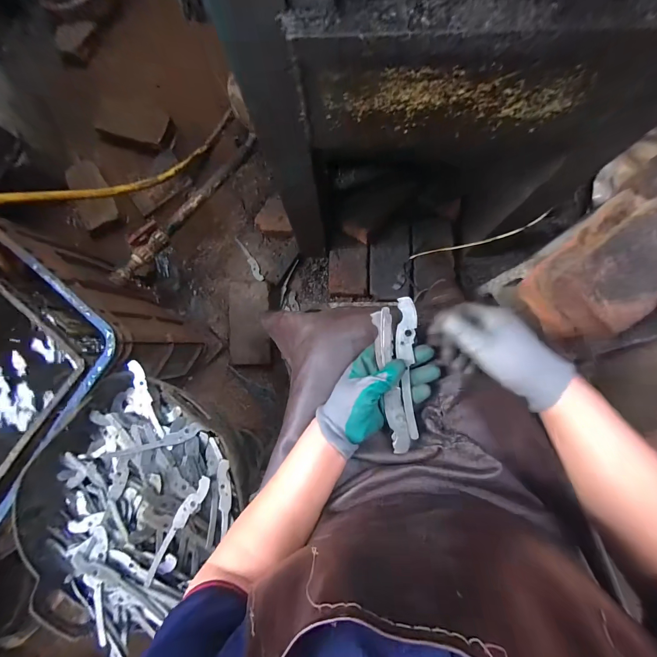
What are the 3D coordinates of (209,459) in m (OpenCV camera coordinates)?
(-0.212, 0.234, 0.546)

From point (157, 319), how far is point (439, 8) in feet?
2.402

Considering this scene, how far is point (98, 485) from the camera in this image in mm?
558

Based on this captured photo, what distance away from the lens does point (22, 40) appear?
1.326 metres

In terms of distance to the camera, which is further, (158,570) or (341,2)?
(158,570)

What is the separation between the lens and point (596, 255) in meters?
0.417

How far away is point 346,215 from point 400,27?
0.623 meters

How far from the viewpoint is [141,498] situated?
19.91 inches

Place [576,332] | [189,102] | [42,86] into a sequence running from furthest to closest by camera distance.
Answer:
[189,102] → [42,86] → [576,332]

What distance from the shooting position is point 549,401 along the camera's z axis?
0.965 feet

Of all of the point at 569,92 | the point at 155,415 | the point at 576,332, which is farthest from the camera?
the point at 155,415

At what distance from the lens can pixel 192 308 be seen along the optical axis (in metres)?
0.938

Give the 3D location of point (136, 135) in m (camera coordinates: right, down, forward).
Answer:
(-1.096, -1.101, 1.745)

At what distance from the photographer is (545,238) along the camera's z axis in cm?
90.6

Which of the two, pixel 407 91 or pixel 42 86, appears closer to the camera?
pixel 407 91

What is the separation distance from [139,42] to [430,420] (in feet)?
7.086

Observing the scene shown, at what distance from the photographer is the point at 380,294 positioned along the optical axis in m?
0.870

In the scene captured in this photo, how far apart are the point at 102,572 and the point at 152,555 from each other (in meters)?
0.077

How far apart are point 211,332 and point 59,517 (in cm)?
49.8

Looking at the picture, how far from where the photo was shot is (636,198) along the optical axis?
1.575 ft

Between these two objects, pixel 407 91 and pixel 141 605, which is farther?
pixel 141 605

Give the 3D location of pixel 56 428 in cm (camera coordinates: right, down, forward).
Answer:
(-49.1, 18.1, 55.3)

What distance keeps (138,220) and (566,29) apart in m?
1.155
